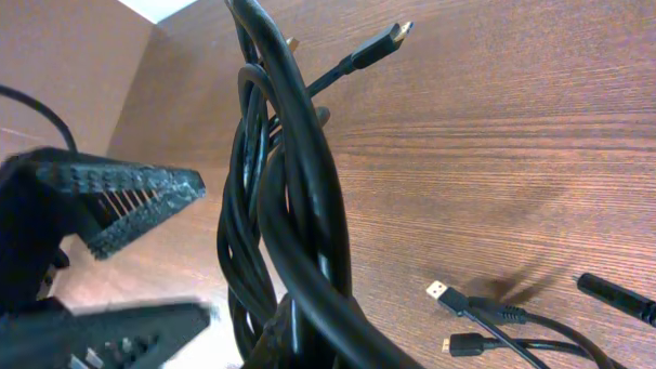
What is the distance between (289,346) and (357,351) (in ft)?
0.04

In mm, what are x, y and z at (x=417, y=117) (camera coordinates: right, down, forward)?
(91, -68, 357)

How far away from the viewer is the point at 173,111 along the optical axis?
715 mm

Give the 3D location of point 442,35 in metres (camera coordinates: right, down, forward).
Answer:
(0.121, -0.158, 0.370)

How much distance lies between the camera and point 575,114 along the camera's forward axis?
0.27 m

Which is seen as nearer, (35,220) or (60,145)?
(35,220)

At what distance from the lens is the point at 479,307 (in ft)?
0.84

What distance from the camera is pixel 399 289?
1.024 ft

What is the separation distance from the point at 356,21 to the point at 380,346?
0.47 meters

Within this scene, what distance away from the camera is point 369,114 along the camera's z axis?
0.40m

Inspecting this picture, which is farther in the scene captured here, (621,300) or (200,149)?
(200,149)

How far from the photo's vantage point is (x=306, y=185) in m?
0.08

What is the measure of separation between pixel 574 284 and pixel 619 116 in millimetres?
126

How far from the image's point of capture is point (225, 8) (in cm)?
72.1

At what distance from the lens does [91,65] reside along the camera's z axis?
0.85 metres

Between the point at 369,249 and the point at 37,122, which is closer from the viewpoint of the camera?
the point at 369,249

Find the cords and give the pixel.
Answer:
(298,184)

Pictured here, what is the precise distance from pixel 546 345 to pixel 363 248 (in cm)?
16.6
